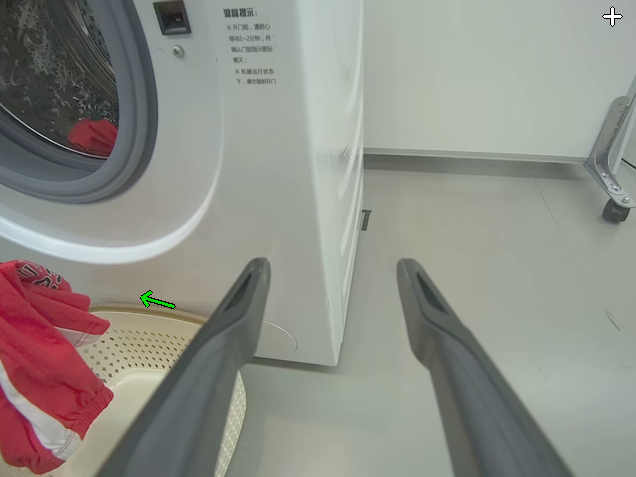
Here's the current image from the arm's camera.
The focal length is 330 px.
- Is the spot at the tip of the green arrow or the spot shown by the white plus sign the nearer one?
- The spot at the tip of the green arrow
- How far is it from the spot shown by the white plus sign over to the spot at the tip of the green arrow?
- 100.6 centimetres
